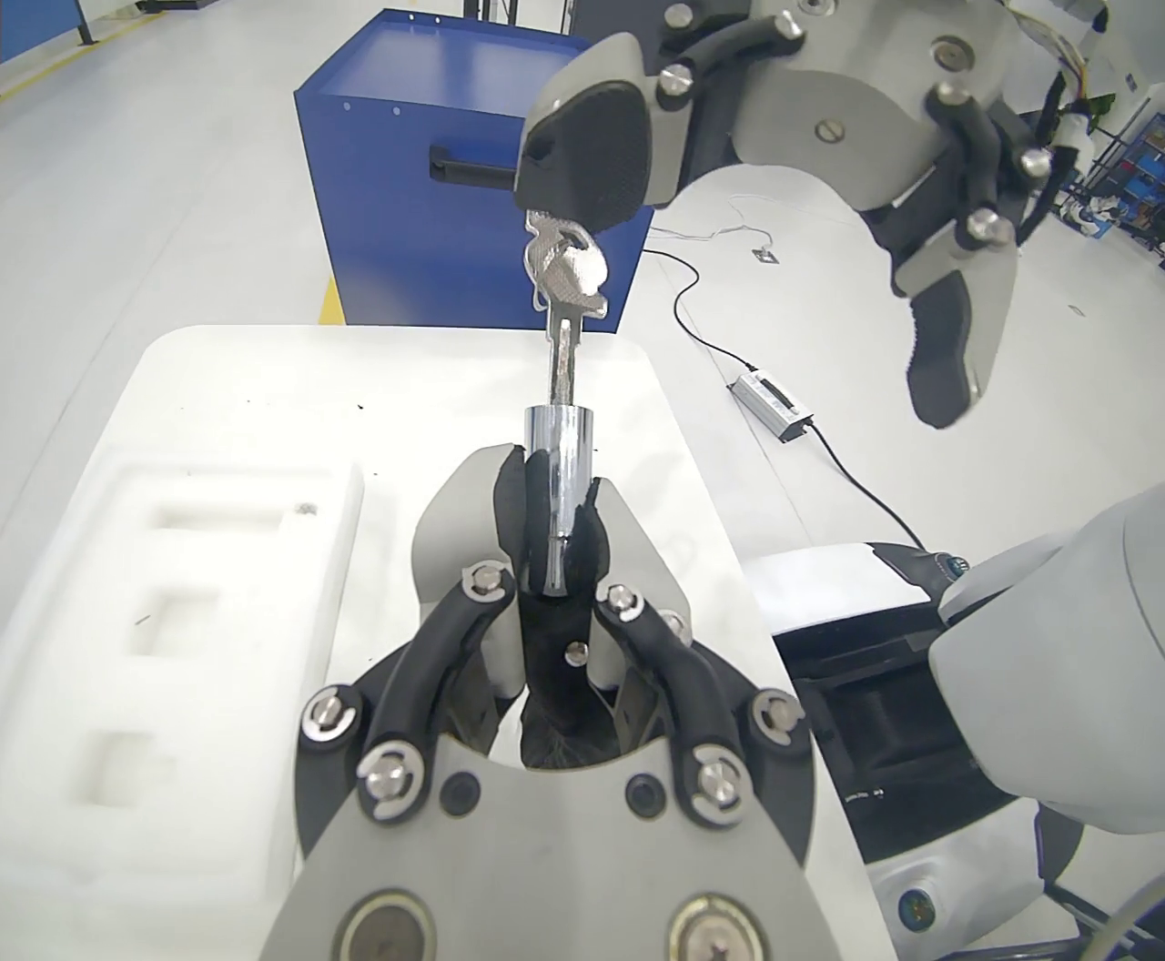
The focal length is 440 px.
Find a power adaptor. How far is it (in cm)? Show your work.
Pixel: (769, 397)
Edge pixels: (739, 377), (803, 434)
Size in pixels = sqrt((803 - 739)**2 + (434 - 377)**2) = 86 px
Real size ~ 28.9 cm
Depth = focal length * real size / size in pixels = 440 * 28.9 / 86 = 147.9 cm
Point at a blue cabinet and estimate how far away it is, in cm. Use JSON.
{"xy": [437, 227], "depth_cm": 52.3}
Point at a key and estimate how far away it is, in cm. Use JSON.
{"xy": [564, 273], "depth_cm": 12.0}
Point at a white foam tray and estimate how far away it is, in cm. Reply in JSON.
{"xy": [137, 591], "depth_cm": 29.0}
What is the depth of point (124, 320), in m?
1.263
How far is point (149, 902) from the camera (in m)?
0.193
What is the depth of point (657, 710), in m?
0.071
